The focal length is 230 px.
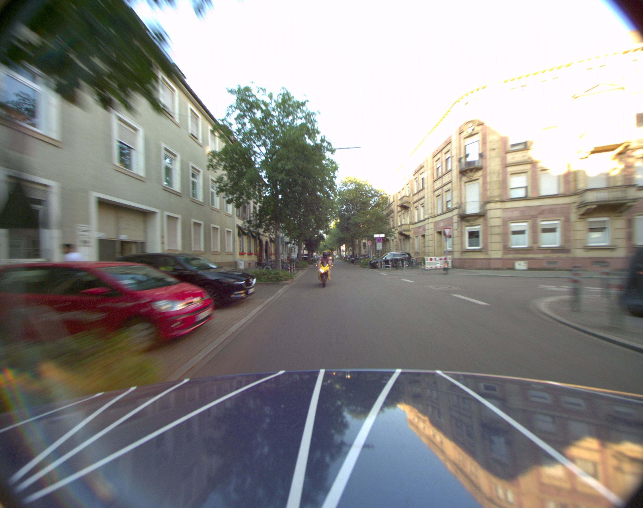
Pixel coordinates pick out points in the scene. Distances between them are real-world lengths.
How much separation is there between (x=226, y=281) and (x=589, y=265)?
2169cm

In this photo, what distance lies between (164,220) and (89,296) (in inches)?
362

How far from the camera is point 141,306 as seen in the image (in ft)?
12.0

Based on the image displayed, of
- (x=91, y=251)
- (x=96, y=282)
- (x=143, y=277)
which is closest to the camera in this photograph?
(x=96, y=282)

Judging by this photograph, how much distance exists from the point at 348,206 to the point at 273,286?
30526mm

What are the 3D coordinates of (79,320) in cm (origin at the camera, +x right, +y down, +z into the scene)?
(-375, 99, 348)

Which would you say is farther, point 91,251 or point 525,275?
point 525,275

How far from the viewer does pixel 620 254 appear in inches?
558

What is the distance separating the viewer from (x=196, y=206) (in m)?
15.1

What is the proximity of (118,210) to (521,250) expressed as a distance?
2425 centimetres

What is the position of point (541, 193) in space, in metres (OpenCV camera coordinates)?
(15.28, -4.43, 15.79)

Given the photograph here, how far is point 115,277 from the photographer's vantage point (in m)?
4.11

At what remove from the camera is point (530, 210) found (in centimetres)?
1595

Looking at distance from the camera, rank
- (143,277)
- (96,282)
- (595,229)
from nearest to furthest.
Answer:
1. (96,282)
2. (143,277)
3. (595,229)

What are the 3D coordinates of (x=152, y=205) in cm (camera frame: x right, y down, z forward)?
(-854, -257, 1133)

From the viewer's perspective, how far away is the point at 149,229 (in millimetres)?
11621

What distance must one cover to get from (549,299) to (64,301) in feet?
41.8

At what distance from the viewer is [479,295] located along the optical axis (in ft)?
27.8

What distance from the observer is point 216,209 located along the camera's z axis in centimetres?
1795

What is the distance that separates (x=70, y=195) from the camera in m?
7.68

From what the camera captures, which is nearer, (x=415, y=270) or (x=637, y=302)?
(x=637, y=302)

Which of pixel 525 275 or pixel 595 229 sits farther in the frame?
pixel 595 229

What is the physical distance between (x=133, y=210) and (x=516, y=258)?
23.7m
